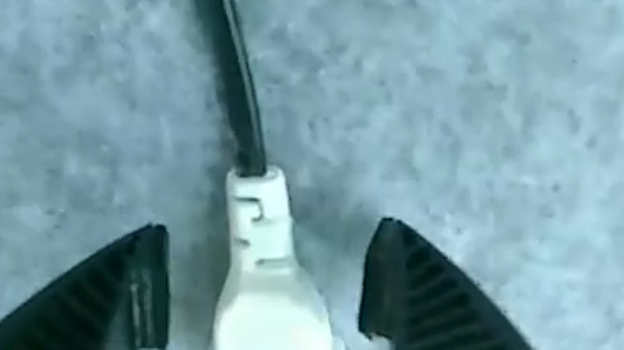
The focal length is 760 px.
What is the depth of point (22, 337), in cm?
9.6
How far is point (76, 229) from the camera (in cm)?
13.3
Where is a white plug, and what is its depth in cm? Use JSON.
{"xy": [276, 349], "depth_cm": 12.5}
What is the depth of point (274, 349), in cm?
12.5
